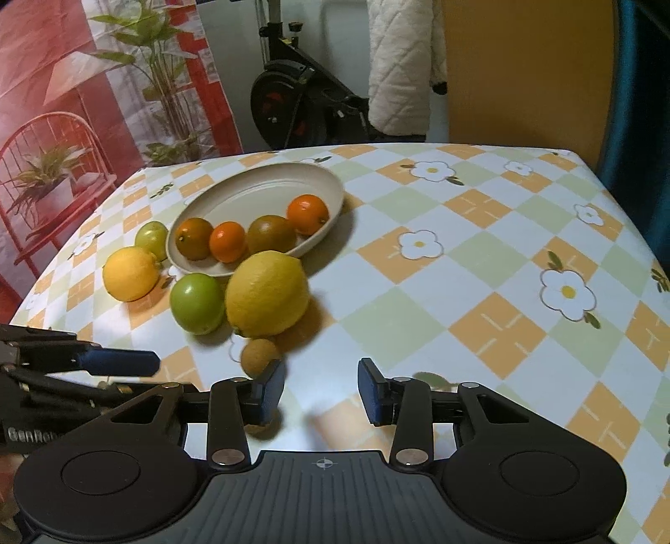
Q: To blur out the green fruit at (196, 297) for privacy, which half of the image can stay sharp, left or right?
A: right
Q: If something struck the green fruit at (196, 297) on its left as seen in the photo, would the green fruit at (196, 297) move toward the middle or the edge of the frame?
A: the middle
